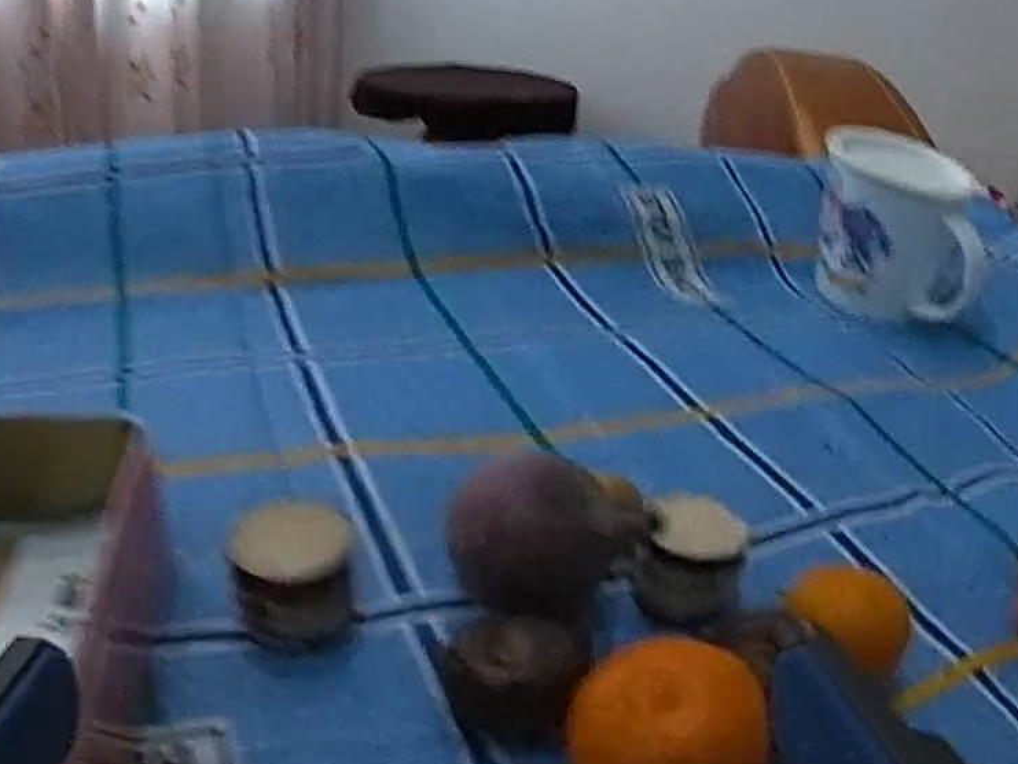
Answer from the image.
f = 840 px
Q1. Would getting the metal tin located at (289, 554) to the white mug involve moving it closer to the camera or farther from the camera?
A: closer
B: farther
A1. B

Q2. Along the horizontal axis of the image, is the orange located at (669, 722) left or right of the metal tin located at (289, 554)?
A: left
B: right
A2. B

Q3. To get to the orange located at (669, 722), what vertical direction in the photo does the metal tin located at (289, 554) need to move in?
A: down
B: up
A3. A

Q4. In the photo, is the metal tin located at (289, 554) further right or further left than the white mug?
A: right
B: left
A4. B

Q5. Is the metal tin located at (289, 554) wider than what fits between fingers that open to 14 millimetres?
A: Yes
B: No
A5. A

